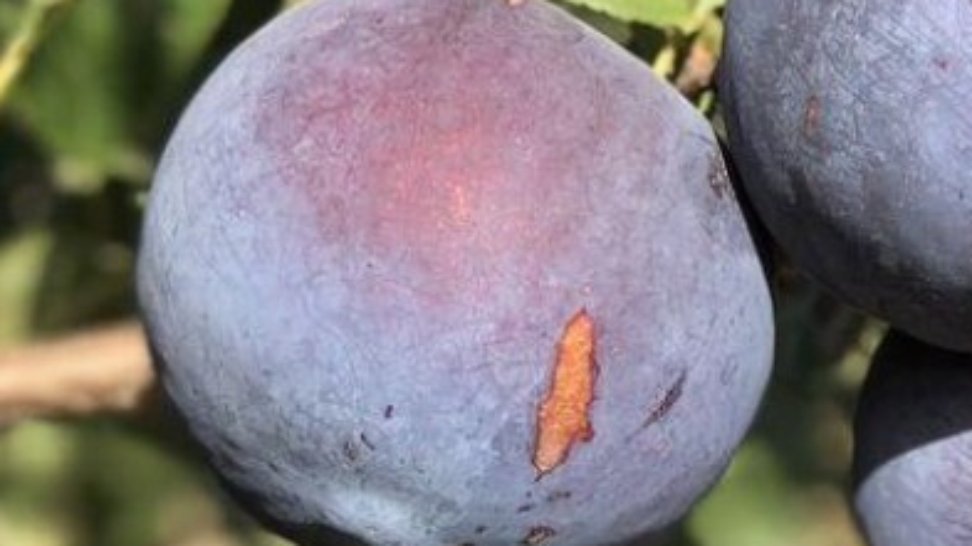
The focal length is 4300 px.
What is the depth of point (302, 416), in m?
0.288
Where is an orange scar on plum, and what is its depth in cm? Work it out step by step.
Position in the image: (567, 396)
Opposite edges: (550, 473), (584, 310)
Apparent size = √((584 - 550)² + (473 - 310)²) = 167 px
Physical size ≈ 1.1 cm
Distance from the camera = focal length × physical size / apparent size = 4300 × 1.1 / 167 = 28.3 cm
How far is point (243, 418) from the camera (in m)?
0.291
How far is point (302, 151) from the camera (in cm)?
28.9
